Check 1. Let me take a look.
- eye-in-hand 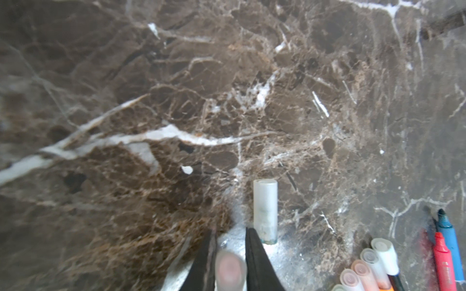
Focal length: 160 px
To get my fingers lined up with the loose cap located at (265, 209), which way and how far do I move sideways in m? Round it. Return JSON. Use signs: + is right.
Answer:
{"right_m": 0.02}
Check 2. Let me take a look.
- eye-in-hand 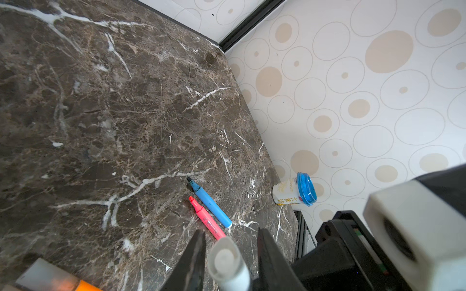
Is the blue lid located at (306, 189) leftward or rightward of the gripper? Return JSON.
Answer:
{"answer": "right"}
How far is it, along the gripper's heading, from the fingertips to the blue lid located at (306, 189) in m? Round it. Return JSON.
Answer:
{"answer_m": 0.30}
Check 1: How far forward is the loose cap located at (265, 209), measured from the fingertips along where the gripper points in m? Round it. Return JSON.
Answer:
{"answer_m": 0.01}
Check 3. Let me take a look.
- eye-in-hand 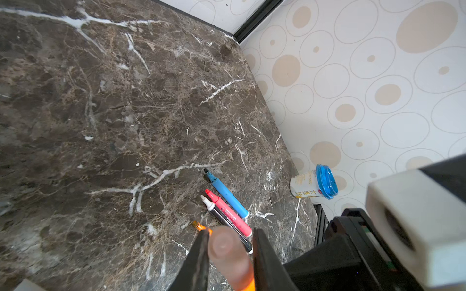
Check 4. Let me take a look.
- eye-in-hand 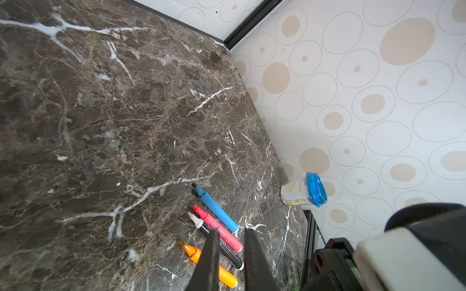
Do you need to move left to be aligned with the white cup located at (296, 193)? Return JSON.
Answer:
{"answer": false}
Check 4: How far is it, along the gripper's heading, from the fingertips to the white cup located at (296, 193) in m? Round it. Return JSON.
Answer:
{"answer_m": 0.31}
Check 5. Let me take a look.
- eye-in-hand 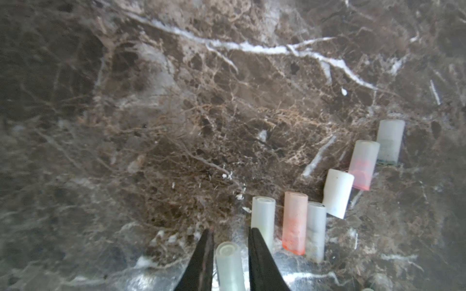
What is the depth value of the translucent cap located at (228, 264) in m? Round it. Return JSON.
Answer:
{"answer_m": 0.10}
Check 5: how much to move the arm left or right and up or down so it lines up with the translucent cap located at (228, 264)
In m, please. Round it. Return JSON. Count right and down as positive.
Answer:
{"right_m": 0.00, "down_m": 0.02}
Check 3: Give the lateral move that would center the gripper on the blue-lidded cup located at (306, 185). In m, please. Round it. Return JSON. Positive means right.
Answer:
{"right_m": 0.22}
